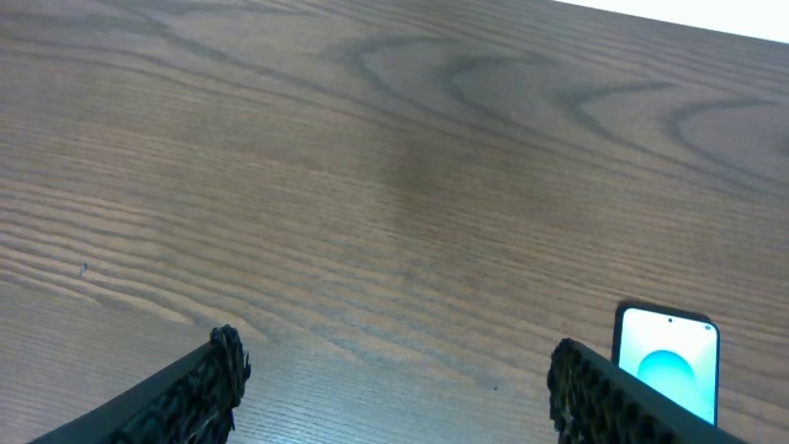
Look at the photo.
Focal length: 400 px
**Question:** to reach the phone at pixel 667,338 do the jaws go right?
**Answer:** Yep

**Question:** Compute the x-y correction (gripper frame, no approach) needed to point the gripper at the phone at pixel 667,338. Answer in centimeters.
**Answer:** 20.5 right and 13.8 down

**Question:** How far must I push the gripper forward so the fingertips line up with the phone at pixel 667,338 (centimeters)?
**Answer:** 16.0

